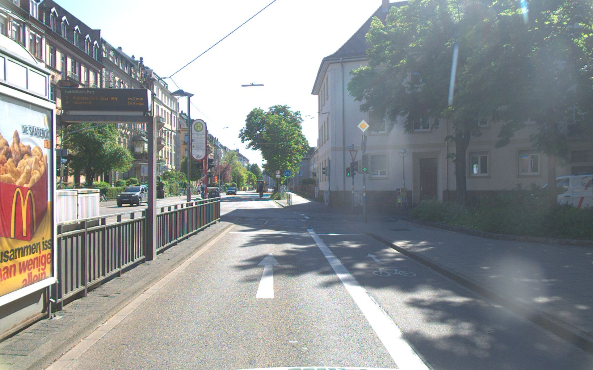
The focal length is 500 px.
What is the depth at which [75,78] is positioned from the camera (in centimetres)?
5294

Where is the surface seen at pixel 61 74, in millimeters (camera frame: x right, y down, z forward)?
(-24538, -10493, 50992)

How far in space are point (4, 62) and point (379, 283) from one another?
5869 millimetres

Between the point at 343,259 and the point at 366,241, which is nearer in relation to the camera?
the point at 343,259

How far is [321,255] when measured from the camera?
453 inches

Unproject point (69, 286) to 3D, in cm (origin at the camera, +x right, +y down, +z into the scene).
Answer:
(-273, 118, 588)

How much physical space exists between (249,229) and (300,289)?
37.2 feet

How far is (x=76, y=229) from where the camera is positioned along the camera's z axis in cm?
629

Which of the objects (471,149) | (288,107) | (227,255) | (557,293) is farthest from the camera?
(288,107)

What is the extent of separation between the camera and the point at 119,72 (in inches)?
2707

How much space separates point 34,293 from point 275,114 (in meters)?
72.2

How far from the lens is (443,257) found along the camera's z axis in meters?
10.5

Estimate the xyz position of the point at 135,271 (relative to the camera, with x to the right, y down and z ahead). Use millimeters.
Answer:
(-2825, 1460, 8509)

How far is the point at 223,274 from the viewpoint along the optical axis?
887cm

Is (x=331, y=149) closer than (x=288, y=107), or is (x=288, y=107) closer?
(x=331, y=149)

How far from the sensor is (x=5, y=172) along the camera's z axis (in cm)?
444

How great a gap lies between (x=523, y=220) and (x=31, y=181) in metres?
11.4

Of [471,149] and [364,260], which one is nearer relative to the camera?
[364,260]

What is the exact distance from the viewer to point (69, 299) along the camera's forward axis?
5.80 meters

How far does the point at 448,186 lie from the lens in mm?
33560

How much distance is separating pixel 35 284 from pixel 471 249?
9.15 meters

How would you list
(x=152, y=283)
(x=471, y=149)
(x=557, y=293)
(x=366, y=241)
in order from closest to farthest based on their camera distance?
1. (x=557, y=293)
2. (x=152, y=283)
3. (x=366, y=241)
4. (x=471, y=149)

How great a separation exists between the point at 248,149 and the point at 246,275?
231ft
